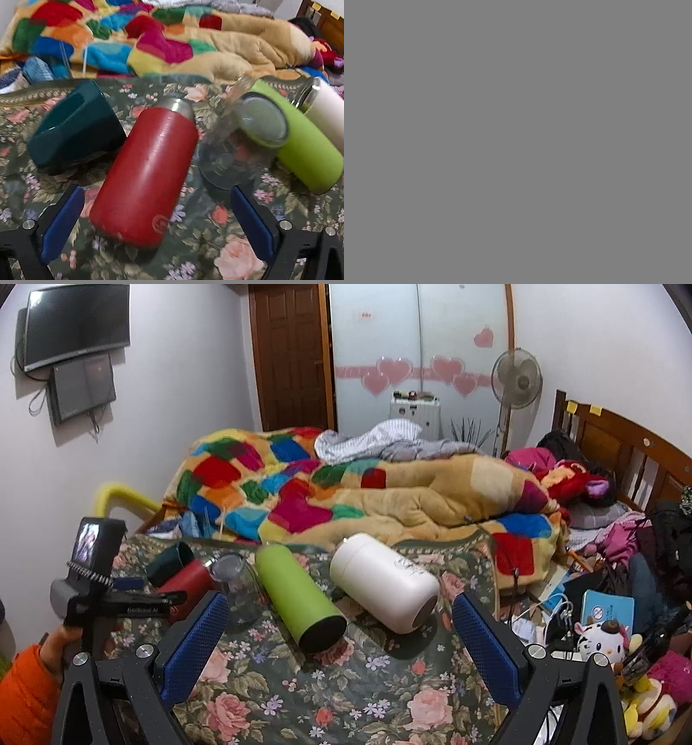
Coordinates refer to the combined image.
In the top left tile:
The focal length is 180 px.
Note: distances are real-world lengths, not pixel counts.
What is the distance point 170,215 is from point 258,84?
167 millimetres

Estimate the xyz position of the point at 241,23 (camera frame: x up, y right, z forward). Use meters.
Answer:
(0.416, 0.262, 0.529)

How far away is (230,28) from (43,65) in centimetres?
60.7

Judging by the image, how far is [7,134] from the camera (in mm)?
238

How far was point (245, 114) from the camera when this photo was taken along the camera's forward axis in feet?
0.43

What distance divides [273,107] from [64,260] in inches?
9.34

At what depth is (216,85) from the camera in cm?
26.3

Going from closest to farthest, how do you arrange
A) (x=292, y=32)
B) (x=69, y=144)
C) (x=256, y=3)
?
(x=69, y=144) < (x=292, y=32) < (x=256, y=3)

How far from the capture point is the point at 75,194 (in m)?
0.09

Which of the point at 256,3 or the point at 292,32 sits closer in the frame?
the point at 292,32

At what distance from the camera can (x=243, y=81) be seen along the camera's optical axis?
7.60 inches

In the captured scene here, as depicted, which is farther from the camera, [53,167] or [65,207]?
[53,167]

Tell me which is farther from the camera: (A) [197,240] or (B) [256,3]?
(B) [256,3]

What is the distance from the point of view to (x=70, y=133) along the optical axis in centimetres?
12.9

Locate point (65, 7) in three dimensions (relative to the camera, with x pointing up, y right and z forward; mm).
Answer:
(428, -334, 393)

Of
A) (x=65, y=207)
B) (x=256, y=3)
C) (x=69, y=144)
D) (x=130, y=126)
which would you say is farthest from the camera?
(x=256, y=3)

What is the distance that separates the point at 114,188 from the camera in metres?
0.12

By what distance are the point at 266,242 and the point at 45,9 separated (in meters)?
0.69

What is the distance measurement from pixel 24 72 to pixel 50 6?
25.0 cm

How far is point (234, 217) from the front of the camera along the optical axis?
6.70 inches

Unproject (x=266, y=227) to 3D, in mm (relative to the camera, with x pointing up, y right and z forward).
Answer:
(-42, 47, 73)

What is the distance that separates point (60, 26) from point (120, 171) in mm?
493

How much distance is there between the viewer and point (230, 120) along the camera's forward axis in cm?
14.2
